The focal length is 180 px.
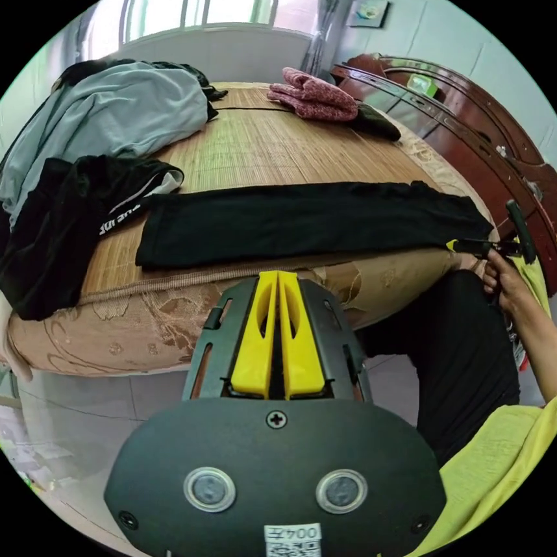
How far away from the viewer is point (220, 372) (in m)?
0.063

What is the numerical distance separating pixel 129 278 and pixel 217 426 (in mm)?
246

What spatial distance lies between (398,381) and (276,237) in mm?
989

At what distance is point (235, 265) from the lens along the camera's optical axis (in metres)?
0.231

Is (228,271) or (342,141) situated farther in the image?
(342,141)

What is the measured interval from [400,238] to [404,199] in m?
0.176

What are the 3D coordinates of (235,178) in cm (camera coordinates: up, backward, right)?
(19.6, -32.3, -8.4)

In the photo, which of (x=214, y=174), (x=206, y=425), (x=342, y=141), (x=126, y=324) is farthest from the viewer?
(x=342, y=141)

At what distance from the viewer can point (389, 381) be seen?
29.09 inches

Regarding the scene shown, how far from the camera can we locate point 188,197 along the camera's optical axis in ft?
0.860

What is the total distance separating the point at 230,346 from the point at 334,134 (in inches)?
30.77

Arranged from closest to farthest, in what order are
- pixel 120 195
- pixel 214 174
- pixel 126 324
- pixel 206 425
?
1. pixel 206 425
2. pixel 126 324
3. pixel 120 195
4. pixel 214 174

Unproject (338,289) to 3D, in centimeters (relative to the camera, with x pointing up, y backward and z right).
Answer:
(-1.7, -26.5, 8.9)

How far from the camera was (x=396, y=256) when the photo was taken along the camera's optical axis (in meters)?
0.290

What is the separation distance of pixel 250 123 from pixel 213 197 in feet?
1.488

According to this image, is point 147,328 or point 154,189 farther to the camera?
point 154,189

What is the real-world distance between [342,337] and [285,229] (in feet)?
0.678

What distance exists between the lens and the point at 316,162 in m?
0.401

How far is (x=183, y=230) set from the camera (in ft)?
0.760

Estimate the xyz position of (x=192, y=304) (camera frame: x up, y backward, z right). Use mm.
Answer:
(-33, -214, -107)

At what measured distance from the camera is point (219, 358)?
69 millimetres

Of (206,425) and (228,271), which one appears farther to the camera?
(228,271)

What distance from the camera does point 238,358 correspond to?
0.070m
